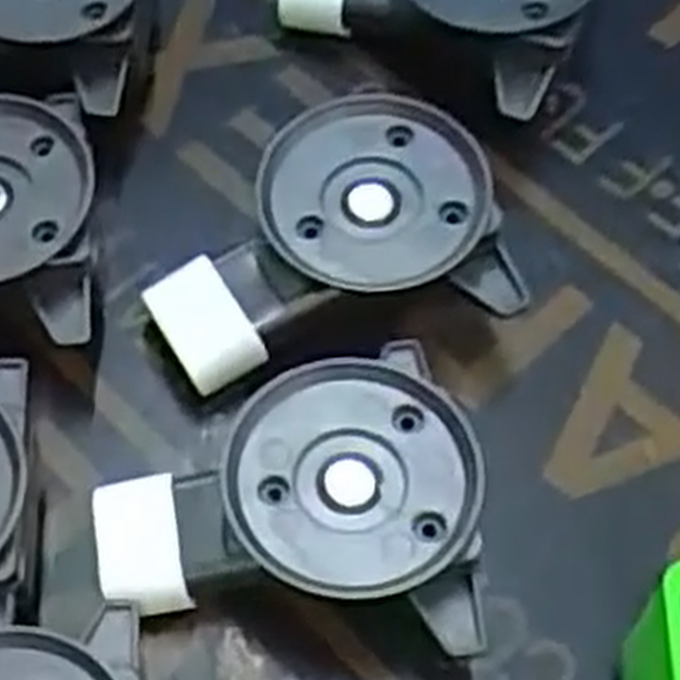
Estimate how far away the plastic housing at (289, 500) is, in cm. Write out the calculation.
Edges: (91, 500), (484, 500)
Physical size ≈ 7.0 cm
Size in the image = 484 − 91 = 393 px
Focal length ≈ 1270 px
Depth = focal length × physical size / size in the image = 1270 × 7.0 / 393 = 22.6 cm
